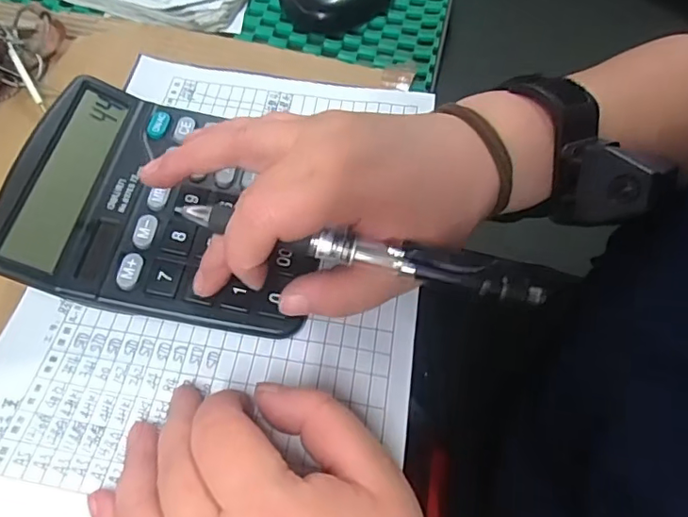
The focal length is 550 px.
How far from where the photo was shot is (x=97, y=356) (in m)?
0.25

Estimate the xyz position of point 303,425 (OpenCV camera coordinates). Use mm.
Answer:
(-16, 61, 209)

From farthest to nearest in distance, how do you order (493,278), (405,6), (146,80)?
(405,6) → (146,80) → (493,278)

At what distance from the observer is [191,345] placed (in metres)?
0.26

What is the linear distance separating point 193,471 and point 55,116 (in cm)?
18.4

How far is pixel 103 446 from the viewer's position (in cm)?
23.2

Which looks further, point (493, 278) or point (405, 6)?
point (405, 6)

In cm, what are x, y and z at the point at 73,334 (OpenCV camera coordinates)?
(-12.7, 3.5, 25.6)

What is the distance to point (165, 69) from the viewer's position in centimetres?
33.6

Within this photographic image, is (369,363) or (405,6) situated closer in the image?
(369,363)

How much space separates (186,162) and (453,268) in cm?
11.9

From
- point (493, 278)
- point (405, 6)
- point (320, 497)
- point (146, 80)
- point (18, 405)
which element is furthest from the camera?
point (405, 6)

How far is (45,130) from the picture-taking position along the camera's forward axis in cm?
25.7

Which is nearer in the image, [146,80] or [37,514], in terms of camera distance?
[37,514]

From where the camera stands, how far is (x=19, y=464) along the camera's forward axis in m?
0.22

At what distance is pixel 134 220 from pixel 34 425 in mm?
96

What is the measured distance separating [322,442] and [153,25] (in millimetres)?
320

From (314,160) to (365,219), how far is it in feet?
0.10

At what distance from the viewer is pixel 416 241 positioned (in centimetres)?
21.9

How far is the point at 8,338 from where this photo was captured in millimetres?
252

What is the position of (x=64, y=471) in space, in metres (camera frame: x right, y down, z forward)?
(-0.113, 0.084, 0.225)

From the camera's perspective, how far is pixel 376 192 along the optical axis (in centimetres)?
20.9

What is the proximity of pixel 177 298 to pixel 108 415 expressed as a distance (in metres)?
0.06
